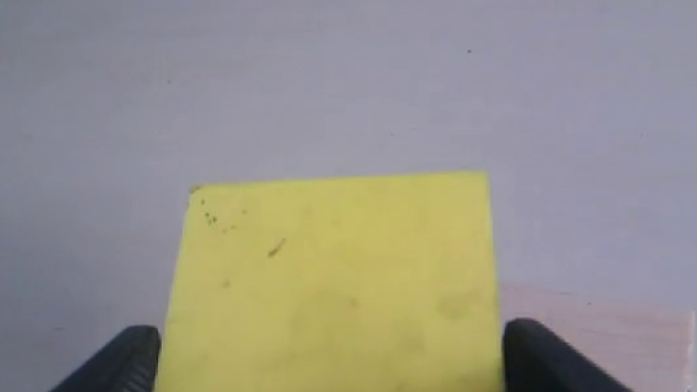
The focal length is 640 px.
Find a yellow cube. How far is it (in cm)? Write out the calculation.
Position in the image: (333, 354)
Edges: (162, 348), (500, 348)
Span in the image = 500 - 162 = 338 px
True span: about 5.8 cm
Distance from the camera = focal length * true span / span in the image = 640 * 5.8 / 338 = 11.0 cm
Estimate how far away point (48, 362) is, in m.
0.435
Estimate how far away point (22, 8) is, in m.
0.693
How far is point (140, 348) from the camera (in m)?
0.106
